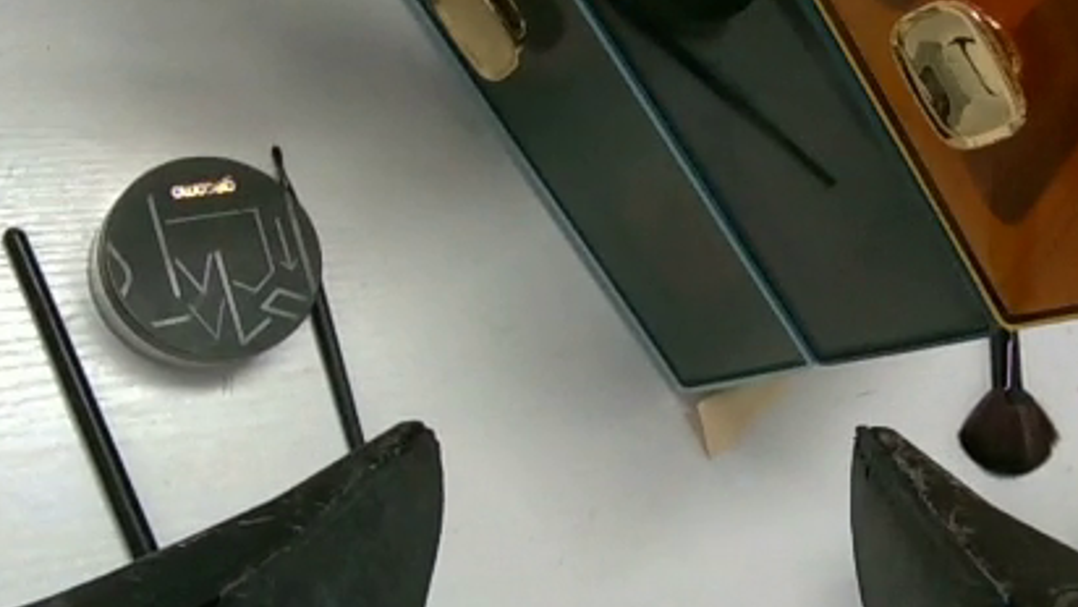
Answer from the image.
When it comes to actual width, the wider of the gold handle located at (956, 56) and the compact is the compact.
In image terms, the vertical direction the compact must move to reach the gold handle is up.
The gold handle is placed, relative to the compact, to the right in this shot.
